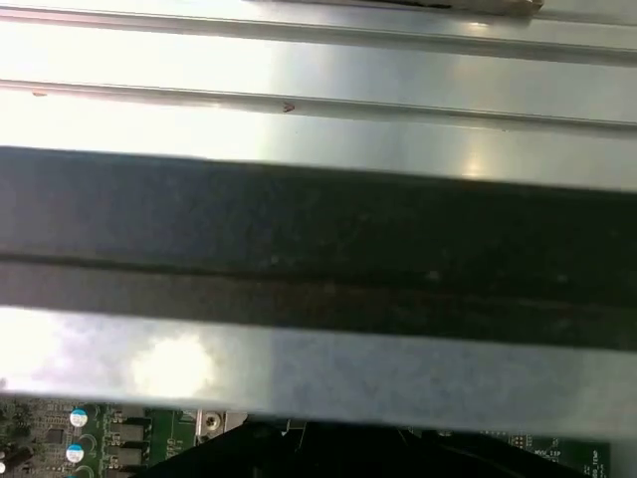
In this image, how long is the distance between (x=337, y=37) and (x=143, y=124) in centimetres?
12.0

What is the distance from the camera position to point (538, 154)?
8.53 inches

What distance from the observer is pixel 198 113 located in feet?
0.73

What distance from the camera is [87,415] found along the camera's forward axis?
16.8 cm

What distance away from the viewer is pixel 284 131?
0.735 ft

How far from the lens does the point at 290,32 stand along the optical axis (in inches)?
8.41

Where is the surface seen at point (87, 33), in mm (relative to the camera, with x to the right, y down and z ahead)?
(-125, -114, 213)

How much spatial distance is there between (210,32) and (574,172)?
214mm

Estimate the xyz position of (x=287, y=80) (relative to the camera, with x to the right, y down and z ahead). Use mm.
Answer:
(-16, -88, 213)

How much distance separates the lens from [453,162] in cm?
22.7

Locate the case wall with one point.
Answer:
[318,250]

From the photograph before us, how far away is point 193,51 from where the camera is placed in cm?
21.3

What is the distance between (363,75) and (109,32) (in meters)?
0.14

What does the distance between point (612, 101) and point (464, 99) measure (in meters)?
0.08

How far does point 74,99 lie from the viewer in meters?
0.22
